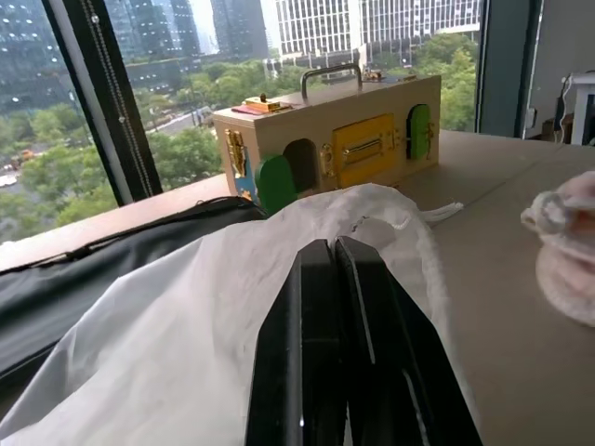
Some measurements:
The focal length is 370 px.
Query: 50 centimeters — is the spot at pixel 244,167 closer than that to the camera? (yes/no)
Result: yes
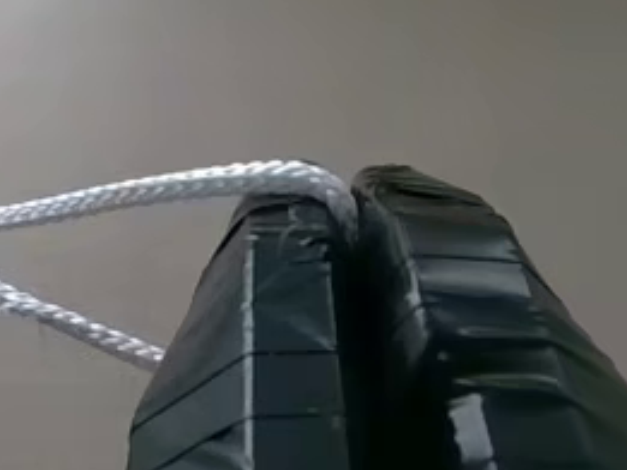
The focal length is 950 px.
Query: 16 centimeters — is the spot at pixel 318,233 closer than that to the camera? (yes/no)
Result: yes
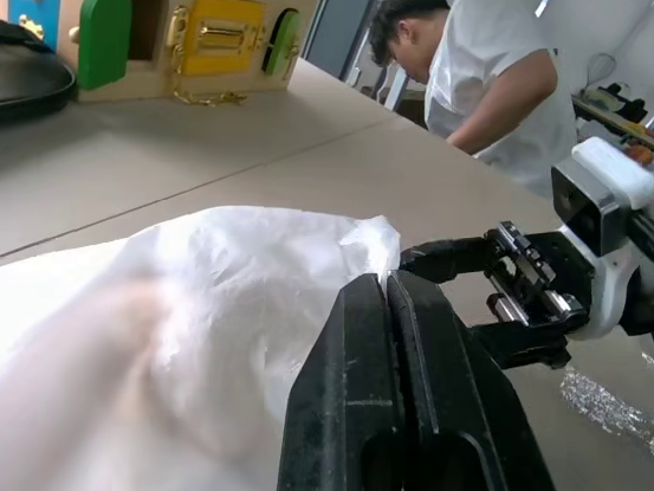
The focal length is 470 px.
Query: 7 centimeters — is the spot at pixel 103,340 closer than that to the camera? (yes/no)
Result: no
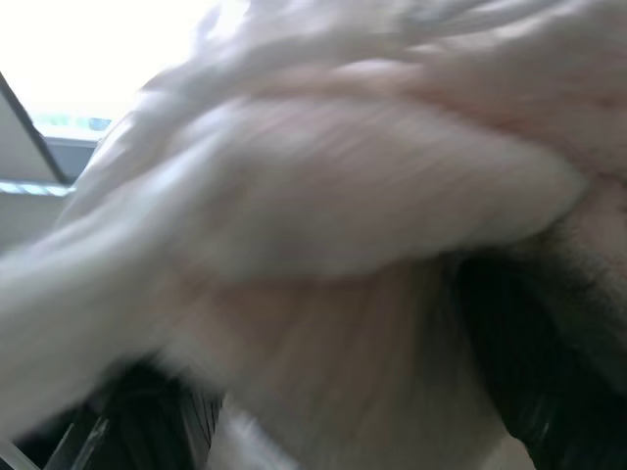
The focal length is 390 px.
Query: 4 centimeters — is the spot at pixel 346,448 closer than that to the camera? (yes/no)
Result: no
